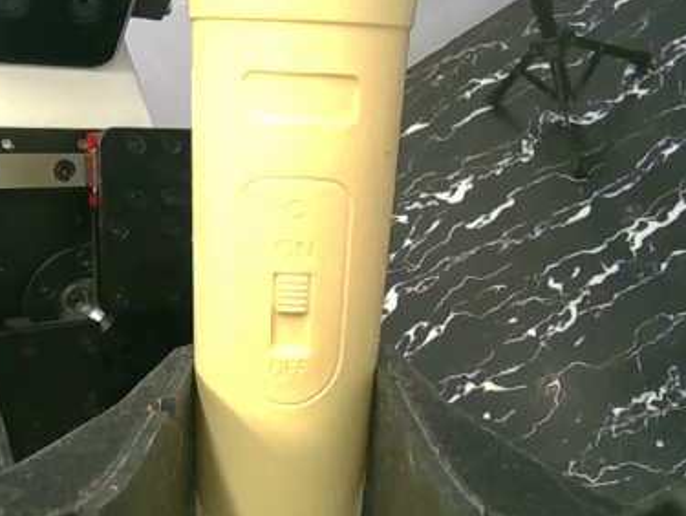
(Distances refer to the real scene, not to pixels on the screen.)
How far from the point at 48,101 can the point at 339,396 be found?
0.398ft

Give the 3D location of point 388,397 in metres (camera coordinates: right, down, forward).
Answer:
(0.007, 0.022, 0.112)

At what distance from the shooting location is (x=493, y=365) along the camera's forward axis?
0.610 meters

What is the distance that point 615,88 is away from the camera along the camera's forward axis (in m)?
0.745

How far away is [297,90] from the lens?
101 millimetres

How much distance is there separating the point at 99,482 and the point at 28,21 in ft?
0.455

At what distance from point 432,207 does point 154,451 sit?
0.676 metres

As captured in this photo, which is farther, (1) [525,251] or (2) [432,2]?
(2) [432,2]

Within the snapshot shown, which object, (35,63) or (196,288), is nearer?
(196,288)

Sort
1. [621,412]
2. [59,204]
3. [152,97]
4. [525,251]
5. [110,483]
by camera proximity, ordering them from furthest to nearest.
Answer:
[152,97] > [525,251] > [621,412] > [59,204] > [110,483]

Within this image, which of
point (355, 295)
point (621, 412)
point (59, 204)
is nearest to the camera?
point (355, 295)

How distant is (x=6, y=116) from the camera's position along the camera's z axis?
0.180 metres

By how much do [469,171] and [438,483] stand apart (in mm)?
704

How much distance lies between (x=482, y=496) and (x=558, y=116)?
0.734 m

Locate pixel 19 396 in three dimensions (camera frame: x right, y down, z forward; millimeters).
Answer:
(-82, 35, 176)

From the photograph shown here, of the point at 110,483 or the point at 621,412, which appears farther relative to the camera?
the point at 621,412

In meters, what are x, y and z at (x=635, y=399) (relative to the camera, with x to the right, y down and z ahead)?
(0.216, 0.105, 0.543)

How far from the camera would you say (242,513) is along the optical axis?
4.83 inches

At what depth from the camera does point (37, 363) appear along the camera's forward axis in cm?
17.8

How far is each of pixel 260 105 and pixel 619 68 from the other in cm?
74.3

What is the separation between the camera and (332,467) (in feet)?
0.404

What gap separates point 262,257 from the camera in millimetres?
109

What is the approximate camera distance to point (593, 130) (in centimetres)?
72.2
